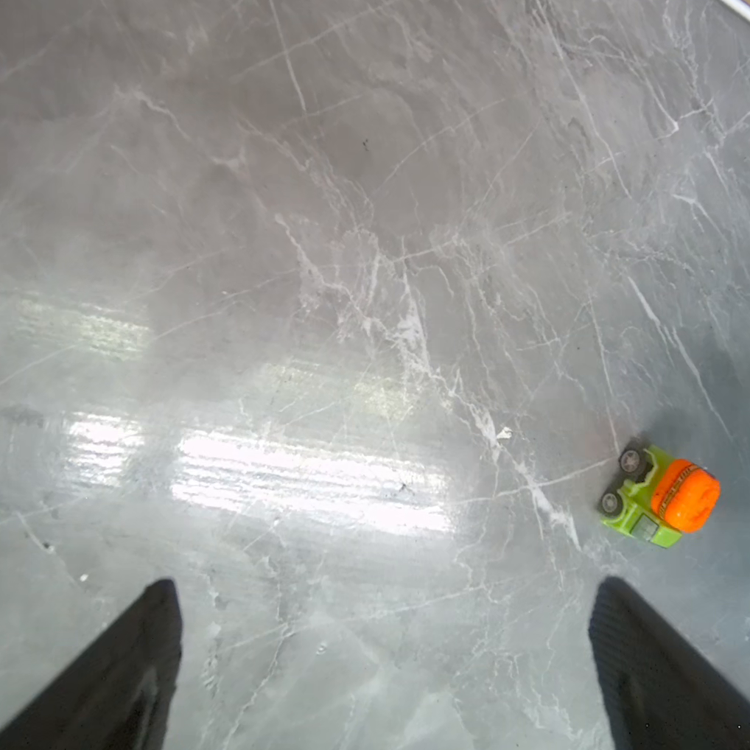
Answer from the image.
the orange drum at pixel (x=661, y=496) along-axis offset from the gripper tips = 115mm
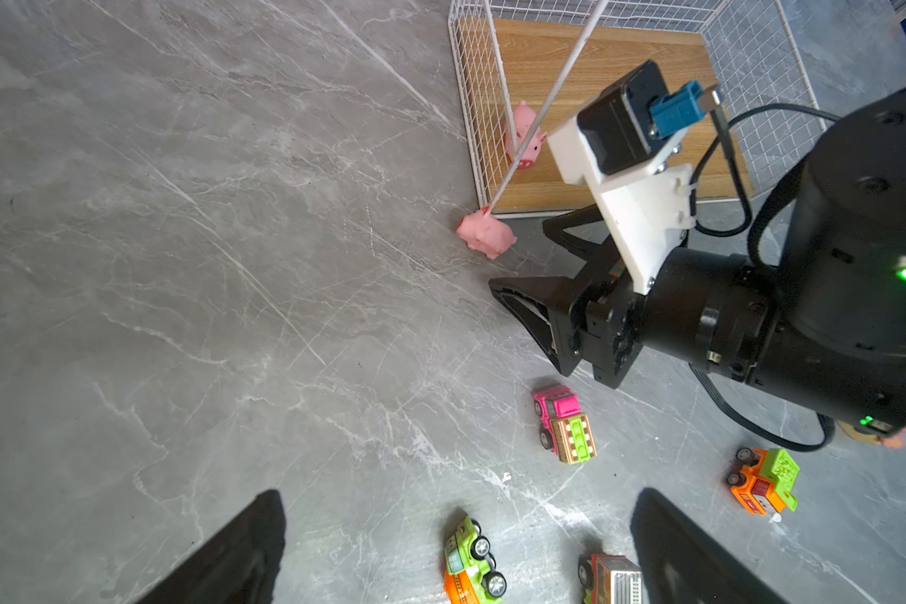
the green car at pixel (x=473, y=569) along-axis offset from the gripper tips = 75mm
